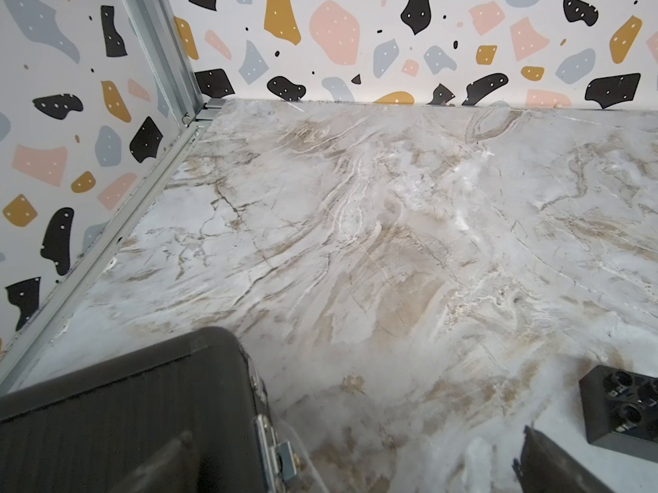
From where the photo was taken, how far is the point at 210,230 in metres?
0.274

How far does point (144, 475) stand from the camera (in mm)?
78

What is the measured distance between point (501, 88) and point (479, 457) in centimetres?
40.3

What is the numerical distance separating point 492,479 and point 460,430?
0.075ft

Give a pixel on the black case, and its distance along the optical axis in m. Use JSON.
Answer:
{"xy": [50, 429], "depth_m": 0.117}

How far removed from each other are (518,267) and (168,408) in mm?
222

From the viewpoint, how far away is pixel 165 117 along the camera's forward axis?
0.437 metres

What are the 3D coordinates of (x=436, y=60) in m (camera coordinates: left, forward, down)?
(-0.131, 0.393, -0.208)

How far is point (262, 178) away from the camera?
12.50 inches

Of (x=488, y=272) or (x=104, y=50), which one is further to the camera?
(x=104, y=50)

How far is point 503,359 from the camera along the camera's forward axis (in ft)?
0.584

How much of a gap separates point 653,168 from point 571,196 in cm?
10.3

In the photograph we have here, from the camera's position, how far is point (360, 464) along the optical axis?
0.151 metres

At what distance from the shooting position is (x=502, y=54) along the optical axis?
0.375m

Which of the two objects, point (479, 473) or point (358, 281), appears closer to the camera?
point (479, 473)

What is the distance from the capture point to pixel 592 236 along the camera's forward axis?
235 mm

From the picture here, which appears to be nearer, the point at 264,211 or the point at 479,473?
the point at 479,473

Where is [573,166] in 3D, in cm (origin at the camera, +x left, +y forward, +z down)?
(-23.4, 29.4, -7.1)
